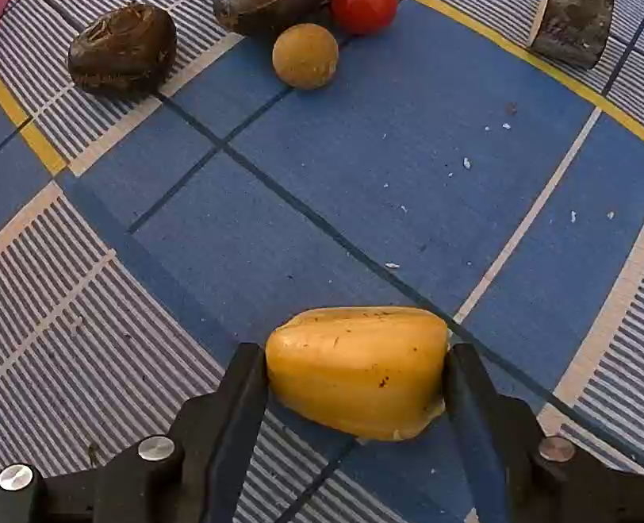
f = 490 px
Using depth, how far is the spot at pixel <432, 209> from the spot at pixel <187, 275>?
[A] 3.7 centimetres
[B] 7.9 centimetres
B
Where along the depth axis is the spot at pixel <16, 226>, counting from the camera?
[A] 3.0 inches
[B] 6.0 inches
B
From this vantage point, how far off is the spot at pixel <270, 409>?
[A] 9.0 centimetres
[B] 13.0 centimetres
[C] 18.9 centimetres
B
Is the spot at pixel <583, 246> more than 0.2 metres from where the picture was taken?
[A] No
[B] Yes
A
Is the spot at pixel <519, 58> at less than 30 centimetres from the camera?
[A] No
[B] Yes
B
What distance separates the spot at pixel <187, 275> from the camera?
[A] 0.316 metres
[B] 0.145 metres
B
